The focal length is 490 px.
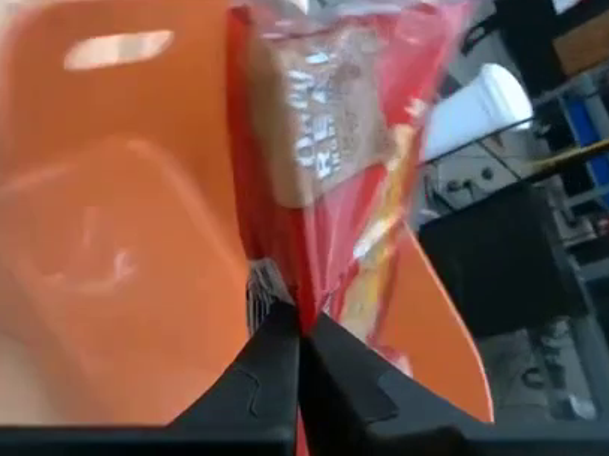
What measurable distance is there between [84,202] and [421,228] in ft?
8.057

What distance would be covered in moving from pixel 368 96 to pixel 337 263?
0.038 m

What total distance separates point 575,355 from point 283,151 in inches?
104.67

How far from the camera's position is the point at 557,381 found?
240.3 cm

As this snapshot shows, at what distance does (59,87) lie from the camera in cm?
20.3

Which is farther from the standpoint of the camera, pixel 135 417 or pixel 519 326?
pixel 519 326

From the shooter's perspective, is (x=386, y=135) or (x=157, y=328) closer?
(x=386, y=135)

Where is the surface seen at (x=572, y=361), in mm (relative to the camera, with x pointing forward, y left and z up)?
(2369, -1243, -624)

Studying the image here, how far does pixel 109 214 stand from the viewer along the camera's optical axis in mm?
269

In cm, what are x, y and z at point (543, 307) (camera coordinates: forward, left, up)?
(212.2, -99.5, -33.4)

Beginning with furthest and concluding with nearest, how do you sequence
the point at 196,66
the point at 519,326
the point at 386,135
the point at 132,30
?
the point at 519,326 → the point at 196,66 → the point at 132,30 → the point at 386,135

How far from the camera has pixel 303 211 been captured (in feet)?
0.310

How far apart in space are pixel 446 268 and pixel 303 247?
2.397m

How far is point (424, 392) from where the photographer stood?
6.8cm

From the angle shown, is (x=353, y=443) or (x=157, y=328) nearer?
(x=353, y=443)

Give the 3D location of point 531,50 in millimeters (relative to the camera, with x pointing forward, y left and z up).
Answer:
(4395, -1944, 1532)

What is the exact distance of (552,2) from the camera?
4286 millimetres

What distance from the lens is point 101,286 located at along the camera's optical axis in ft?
0.831

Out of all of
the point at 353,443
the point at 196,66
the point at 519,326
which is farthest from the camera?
the point at 519,326

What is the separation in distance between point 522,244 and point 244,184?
228.8cm

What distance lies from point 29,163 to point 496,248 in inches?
89.07

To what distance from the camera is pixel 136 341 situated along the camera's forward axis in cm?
25.8

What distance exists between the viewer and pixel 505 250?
2.232 m
